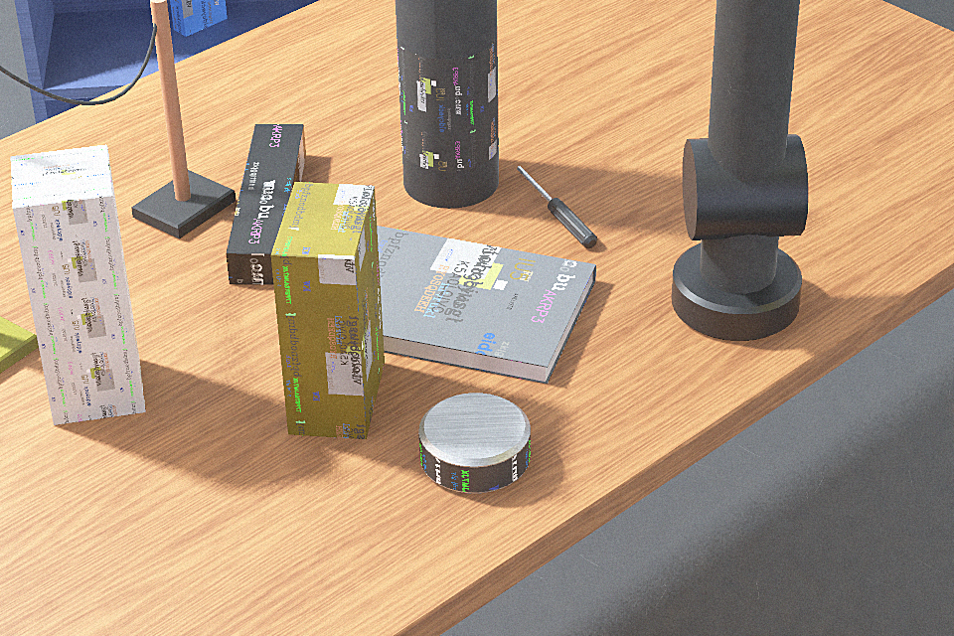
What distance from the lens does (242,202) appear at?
179.8cm

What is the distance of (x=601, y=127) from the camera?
194.8 cm

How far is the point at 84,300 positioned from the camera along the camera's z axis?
60.97 inches

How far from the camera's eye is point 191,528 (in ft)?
4.984

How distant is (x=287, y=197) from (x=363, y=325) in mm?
292

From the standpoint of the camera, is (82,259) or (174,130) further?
(174,130)

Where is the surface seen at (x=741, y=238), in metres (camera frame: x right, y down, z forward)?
(0.213, -0.064, 1.645)

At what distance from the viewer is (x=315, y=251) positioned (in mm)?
1495

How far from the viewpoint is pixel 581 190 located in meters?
1.864

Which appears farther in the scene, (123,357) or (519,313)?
(519,313)

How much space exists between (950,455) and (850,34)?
2.621 feet

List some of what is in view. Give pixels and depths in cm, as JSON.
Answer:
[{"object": "screwdriver", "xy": [564, 215], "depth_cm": 180.9}, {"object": "book", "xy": [478, 303], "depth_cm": 170.1}]

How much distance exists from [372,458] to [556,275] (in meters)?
0.258

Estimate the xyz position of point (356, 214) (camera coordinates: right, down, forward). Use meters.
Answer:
(-0.091, -0.078, 1.533)

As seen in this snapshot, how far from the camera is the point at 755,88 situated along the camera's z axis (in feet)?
5.114

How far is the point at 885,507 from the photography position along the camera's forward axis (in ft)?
8.543

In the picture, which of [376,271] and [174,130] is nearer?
[376,271]

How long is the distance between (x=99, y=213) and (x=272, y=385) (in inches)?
8.91
